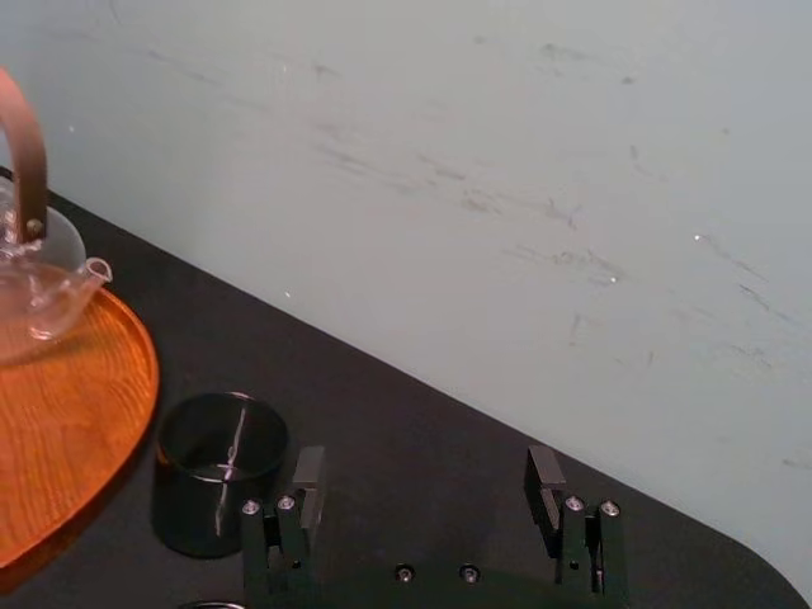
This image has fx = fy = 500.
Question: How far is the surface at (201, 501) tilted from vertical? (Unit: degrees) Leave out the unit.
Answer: 1

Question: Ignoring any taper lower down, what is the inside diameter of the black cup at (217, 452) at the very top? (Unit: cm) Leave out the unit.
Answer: 6.2

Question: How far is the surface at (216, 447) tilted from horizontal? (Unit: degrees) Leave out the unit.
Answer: 88

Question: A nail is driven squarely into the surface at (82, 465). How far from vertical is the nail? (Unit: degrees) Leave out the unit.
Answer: 1

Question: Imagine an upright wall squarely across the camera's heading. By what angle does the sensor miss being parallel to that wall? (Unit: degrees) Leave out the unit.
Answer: 25

